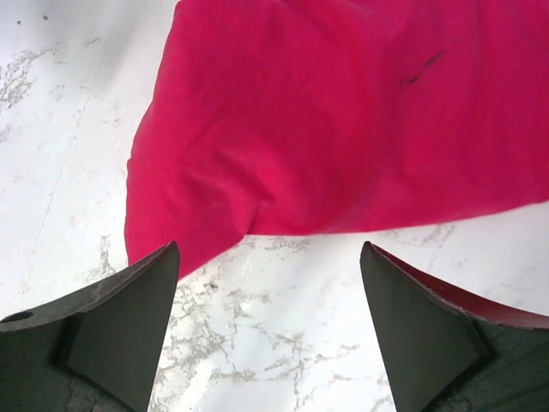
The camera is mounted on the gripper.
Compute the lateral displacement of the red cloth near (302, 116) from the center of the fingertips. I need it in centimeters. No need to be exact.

right by 2 centimeters

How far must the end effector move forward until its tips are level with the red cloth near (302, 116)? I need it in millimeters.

117 millimeters

